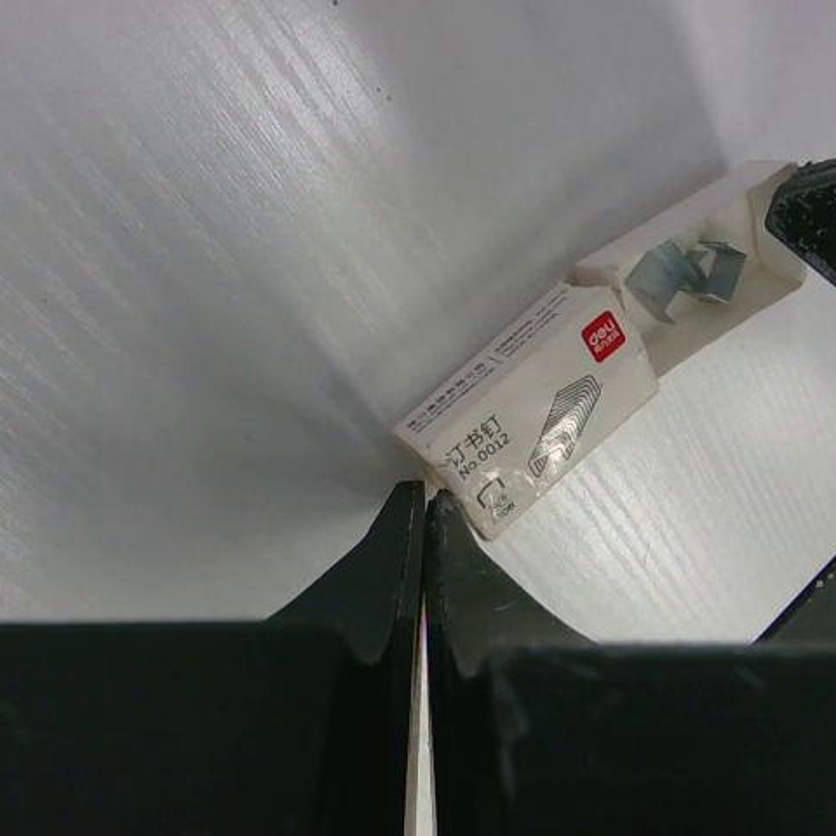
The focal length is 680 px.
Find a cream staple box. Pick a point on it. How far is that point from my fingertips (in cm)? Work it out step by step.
Where the fingertips would meet: at (422, 506), depth ≈ 14.9 cm
Cream staple box: at (507, 425), depth ≈ 13.5 cm
Ahead = object depth - fingertip depth = 13.5 - 14.9 = -1.4 cm
Right of the fingertips ≈ 1.7 cm
Down from the fingertips ≈ -1.8 cm
Distance = √(ahead² + right² + down²) = √((-1.4)² + 1.7² + (-1.8)²) = 2.8 cm
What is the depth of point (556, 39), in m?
0.134
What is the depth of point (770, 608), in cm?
23.3
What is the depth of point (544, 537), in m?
0.175
